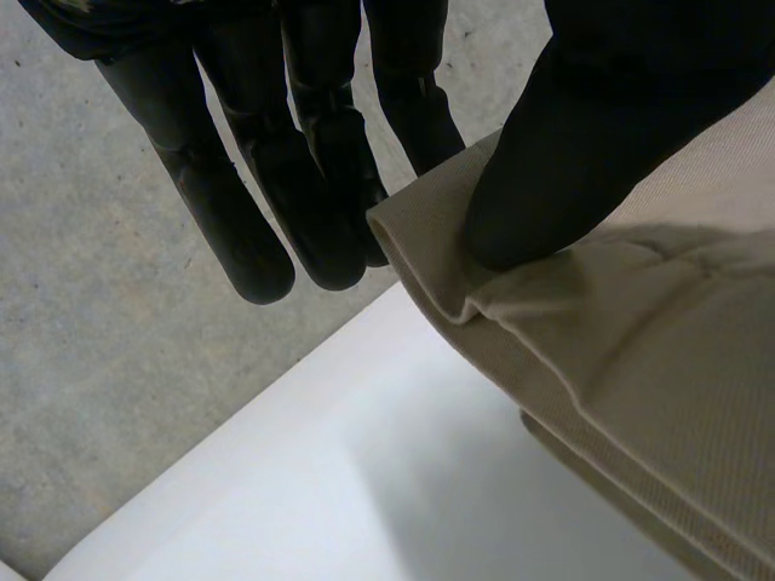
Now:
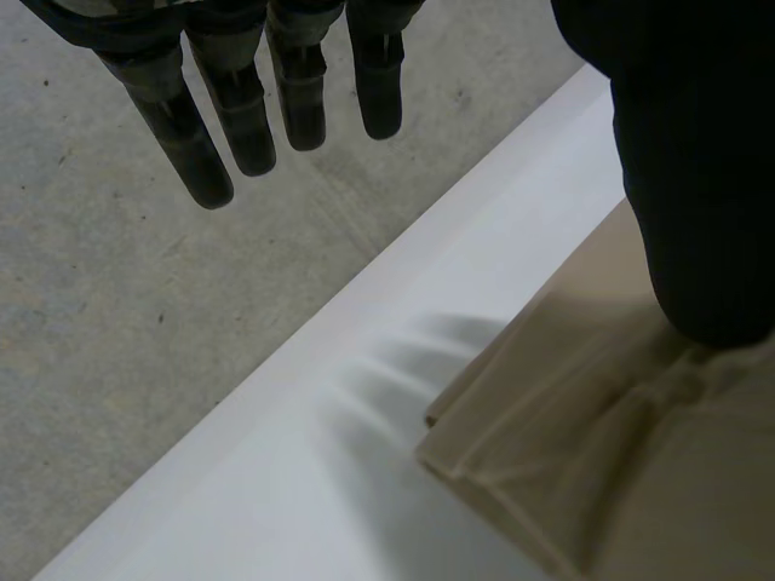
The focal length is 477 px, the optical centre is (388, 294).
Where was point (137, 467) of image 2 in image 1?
[227, 409]
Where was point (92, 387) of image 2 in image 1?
[193, 335]
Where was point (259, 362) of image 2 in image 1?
[339, 325]
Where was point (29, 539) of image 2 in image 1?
[140, 458]
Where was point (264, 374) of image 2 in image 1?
[345, 338]
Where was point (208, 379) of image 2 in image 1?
[293, 337]
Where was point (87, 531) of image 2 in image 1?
[185, 459]
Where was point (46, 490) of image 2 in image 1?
[153, 420]
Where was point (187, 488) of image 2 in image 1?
[275, 435]
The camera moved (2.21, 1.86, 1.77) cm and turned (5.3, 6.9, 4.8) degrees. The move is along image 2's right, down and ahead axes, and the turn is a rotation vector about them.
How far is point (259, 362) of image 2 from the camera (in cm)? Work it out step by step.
In image 1: (339, 325)
Lens distortion: small
With the camera's turn undone = (339, 325) rotated by (-5.3, -6.9, -4.8) degrees = (284, 377)
Parallax in x = 284 − 259 = 25 px
Pixels from centre = 284 − 388 = -104 px
Depth = (focal length × move right − pixels from centre × move ahead) / parallax = (477 × 2.21 − (-104) × 1.77) / 25 = (1054.17 − (-184.08)) / 25 = 1238.25 / 25 = 49.5 cm
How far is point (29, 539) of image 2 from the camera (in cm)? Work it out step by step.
In image 1: (140, 458)
Lens distortion: small
With the camera's turn undone = (140, 458) rotated by (-5.3, -6.9, -4.8) degrees = (68, 549)
Parallax in x = 68 − 29 = 39 px
Pixels from centre = 68 − 388 = -320 px
Depth = (focal length × move right − pixels from centre × move ahead) / parallax = (477 × 2.21 − (-320) × 1.77) / 39 = (1054.17 − (-566.4)) / 39 = 1620.57 / 39 = 41.6 cm
